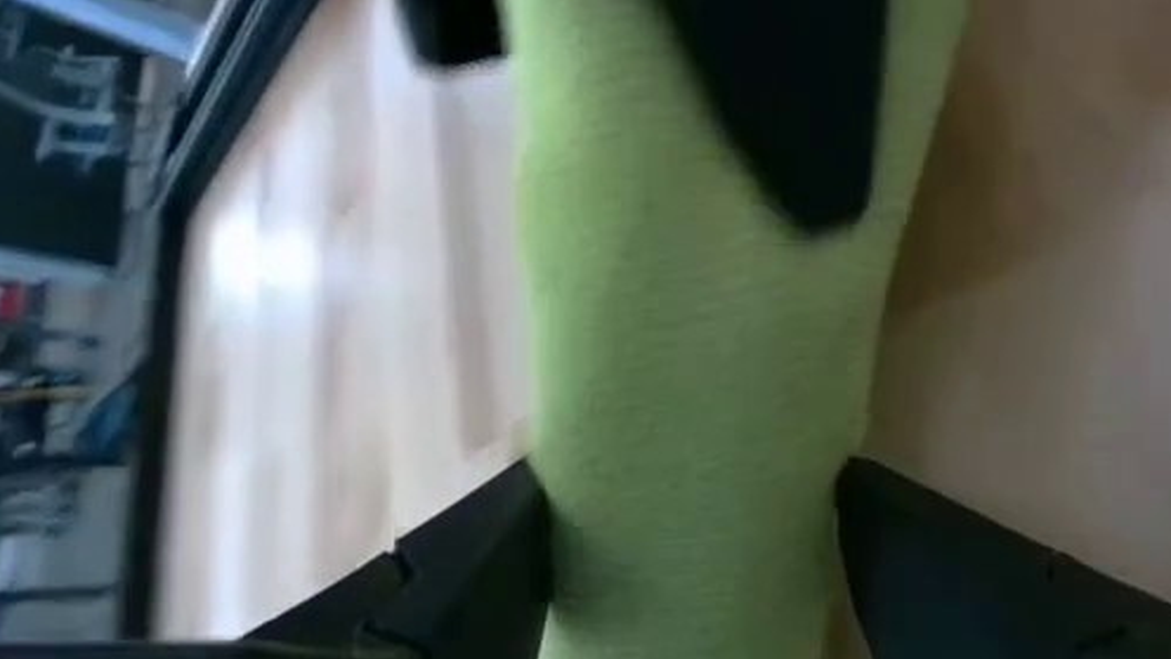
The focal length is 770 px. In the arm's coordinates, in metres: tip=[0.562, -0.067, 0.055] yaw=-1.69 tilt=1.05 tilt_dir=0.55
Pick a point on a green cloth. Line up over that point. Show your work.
Green cloth: at (702, 310)
Where the gripper would land: (698, 488)
Error right in the picture ~ 0.021 m
Error up in the picture ~ 0.014 m
Picture right, in the arm's axes = (cos(yaw), sin(yaw)) = (cos(-1.69), sin(-1.69)) = (-0.119, -0.993)
Picture up, in the arm's axes = (-sin(yaw), cos(yaw)) = (0.993, -0.119)
Move = error right * picture right + error up * picture up = 0.021 * (-0.119, -0.993) + 0.014 * (0.993, -0.119) = (0.011, -0.023) m
Goal = tip + move = (0.562, -0.067) + (0.011, -0.023) = (0.573, -0.090) m
Length of the move = sqrt(0.011**2 + (-0.023)**2) = 0.025 m
Lined up before the move (within 0.02 m)? 0.025 >= 0.02, so no
